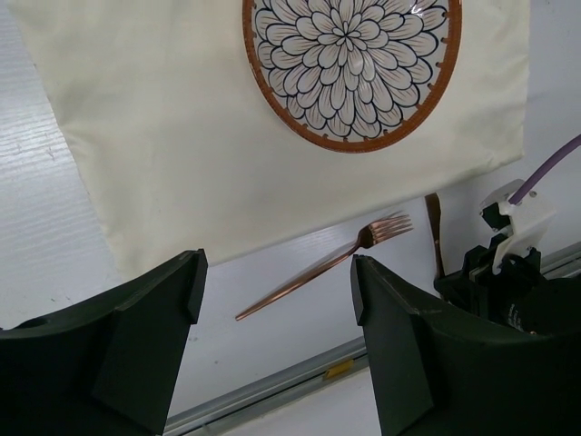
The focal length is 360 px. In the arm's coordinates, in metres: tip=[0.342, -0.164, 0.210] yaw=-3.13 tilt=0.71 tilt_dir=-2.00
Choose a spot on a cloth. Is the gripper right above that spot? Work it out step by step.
Cloth: pixel (182, 136)
Going straight down, the gripper lands at: (211, 190)
Error right in the image ≈ -0.023 m
Error up in the image ≈ 0.047 m
Image right, in the arm's axes = (cos(yaw), sin(yaw)) = (cos(-3.13), sin(-3.13)) = (-1.000, -0.012)
Image up, in the arm's axes = (-sin(yaw), cos(yaw)) = (0.012, -1.000)
Move = error right × image right + error up × image up = -0.023 × (-1.000, -0.012) + 0.047 × (0.012, -1.000) = (0.024, -0.047) m
Target = tip + move = (0.342, -0.164) + (0.024, -0.047) = (0.366, -0.211) m
Distance to move = √(0.024² + (-0.047)²) = 0.053 m
Lined up (within 0.02 m)? 0.053 ≥ 0.02, so no
